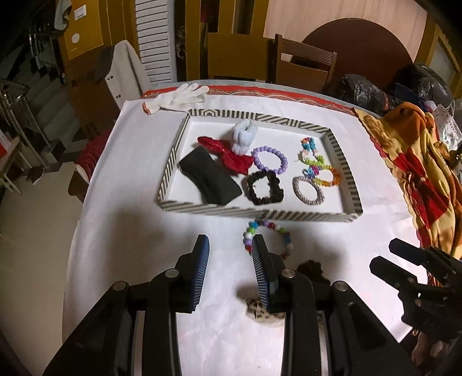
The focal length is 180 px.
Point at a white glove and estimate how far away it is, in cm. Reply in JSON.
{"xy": [178, 99], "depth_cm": 41.3}
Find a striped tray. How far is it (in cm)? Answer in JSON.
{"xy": [350, 202], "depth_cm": 27.4}
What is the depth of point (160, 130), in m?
0.354
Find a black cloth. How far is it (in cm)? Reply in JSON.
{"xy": [215, 184], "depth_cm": 25.2}
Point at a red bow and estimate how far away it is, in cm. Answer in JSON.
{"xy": [238, 163], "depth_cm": 28.0}
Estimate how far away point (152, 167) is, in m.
0.299
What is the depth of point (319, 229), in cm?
26.0
